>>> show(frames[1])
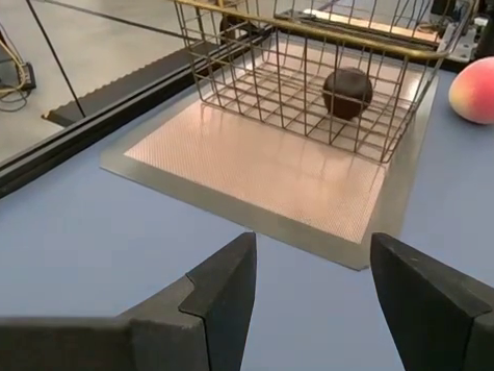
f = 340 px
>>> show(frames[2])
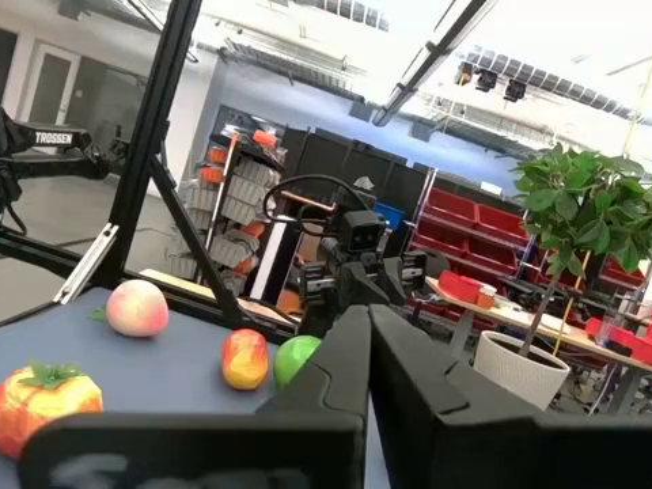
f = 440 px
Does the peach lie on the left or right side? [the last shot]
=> left
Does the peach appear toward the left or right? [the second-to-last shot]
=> right
